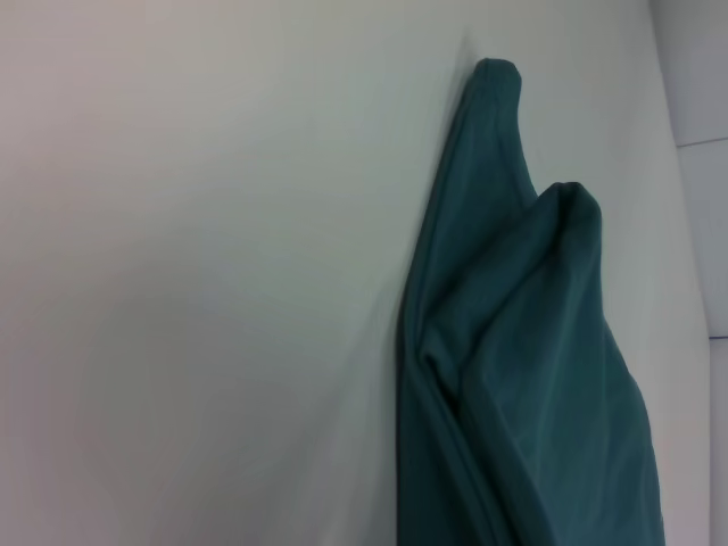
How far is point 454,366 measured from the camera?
221 mm

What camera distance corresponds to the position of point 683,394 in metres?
0.791

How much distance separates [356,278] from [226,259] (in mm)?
53

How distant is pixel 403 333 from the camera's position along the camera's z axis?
8.22 inches

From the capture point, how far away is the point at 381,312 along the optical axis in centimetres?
20.0

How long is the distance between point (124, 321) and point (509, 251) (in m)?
0.171

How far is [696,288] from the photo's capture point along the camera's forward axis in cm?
102.1

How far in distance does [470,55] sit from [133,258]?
0.666 feet

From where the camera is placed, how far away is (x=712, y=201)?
3.156ft

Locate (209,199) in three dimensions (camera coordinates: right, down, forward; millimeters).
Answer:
(-30, -16, 141)

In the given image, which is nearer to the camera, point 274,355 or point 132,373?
point 132,373

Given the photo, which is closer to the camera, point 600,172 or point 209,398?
point 209,398

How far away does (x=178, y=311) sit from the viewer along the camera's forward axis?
13.1 cm

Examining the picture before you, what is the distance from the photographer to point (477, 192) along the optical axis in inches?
10.53

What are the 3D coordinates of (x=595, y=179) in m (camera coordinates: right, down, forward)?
(0.165, -0.068, 0.482)
